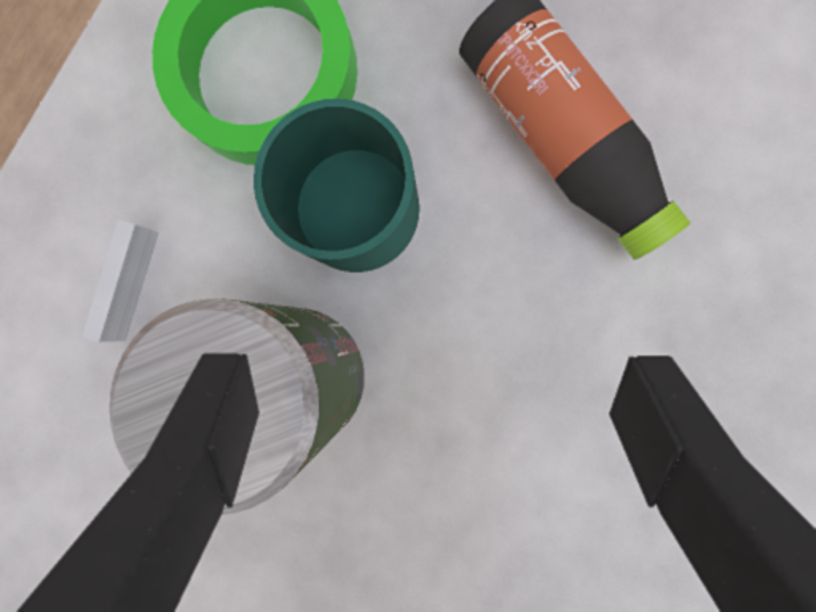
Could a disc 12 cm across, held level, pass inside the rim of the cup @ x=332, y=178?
no
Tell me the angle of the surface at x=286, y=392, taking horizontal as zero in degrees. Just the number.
0
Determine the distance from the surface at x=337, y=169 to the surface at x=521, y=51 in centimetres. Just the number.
11
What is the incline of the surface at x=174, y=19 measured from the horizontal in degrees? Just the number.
0
